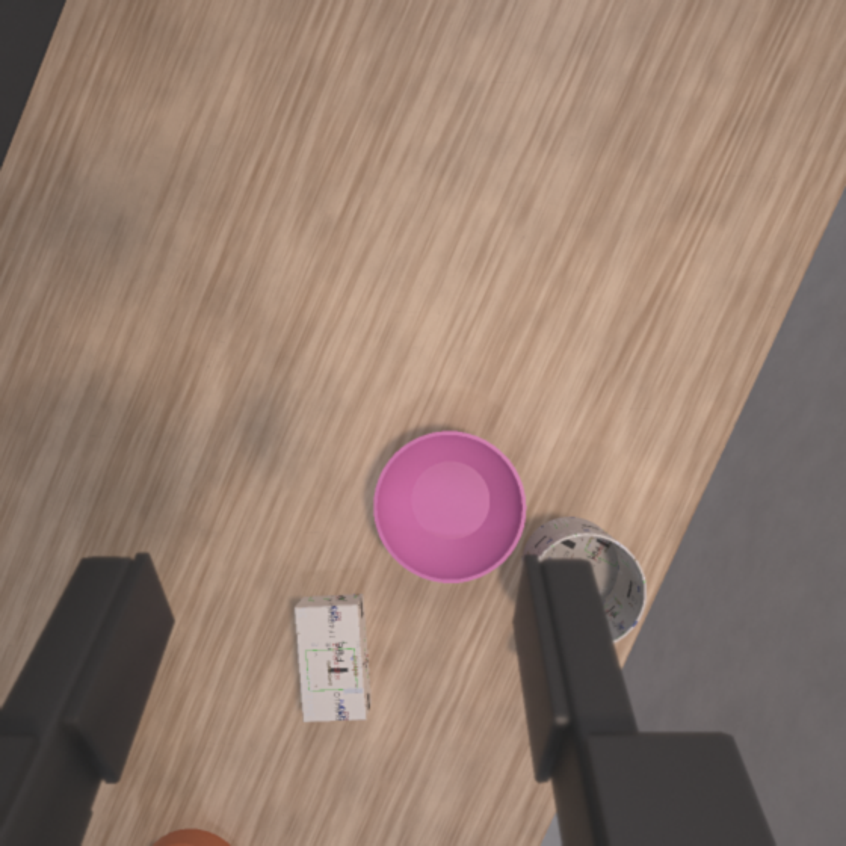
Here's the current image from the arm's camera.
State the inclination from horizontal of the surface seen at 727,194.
0°.
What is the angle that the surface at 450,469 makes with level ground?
2°.
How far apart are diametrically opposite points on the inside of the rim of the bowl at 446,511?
101 millimeters.
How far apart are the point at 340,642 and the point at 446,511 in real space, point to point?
121 millimeters.
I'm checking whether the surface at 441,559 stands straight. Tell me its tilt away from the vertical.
39°.
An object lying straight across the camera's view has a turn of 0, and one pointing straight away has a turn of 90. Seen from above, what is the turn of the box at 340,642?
86°.
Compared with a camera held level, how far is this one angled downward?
86°.
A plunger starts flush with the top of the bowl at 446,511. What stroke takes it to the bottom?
32 millimeters.
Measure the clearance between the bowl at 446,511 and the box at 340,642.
45 millimeters.
